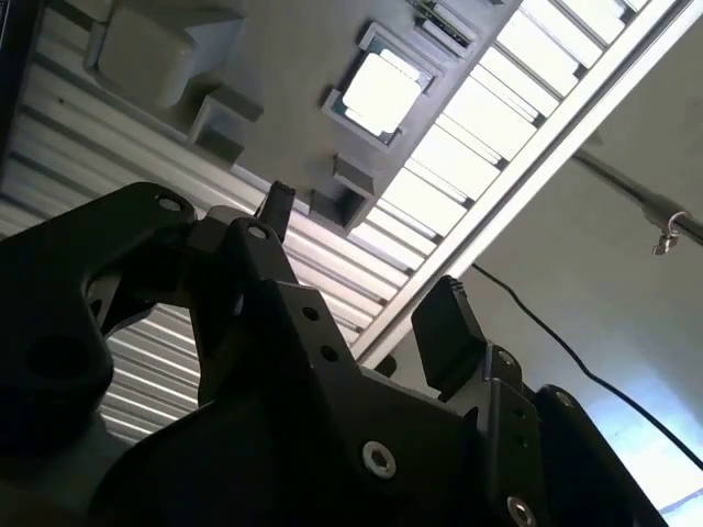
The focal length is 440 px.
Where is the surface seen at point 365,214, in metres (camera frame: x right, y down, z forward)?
(0.011, -0.037, 0.338)

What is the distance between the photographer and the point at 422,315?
15.1cm

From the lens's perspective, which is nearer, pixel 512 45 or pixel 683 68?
pixel 512 45

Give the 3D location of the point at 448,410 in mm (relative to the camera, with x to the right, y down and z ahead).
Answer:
(20, 30, 88)

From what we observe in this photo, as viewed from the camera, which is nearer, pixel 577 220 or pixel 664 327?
pixel 577 220

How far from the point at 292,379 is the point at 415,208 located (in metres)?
0.296

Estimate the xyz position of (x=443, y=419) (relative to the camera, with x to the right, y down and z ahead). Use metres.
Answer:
(0.018, 0.030, 0.084)

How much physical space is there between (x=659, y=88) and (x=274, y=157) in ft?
3.923

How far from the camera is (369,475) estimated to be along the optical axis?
0.059 metres

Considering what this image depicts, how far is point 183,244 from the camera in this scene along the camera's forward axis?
0.319 feet

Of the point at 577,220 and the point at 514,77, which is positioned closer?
the point at 514,77

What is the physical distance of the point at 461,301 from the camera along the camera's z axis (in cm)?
13.9

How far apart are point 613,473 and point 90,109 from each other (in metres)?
0.362

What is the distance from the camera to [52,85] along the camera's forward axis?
0.986 feet

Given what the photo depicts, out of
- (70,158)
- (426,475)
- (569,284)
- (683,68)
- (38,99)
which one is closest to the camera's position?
(426,475)

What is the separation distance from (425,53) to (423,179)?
94mm

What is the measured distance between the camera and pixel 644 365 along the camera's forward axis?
1.623 meters

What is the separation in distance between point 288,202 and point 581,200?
132.5 cm

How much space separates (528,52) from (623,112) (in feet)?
3.427

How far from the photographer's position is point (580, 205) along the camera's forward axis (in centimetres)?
126.3

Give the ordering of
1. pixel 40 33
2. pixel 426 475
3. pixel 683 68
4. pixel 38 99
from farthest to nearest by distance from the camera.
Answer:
1. pixel 683 68
2. pixel 38 99
3. pixel 40 33
4. pixel 426 475

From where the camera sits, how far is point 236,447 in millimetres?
64

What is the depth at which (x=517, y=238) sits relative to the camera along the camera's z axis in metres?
1.323
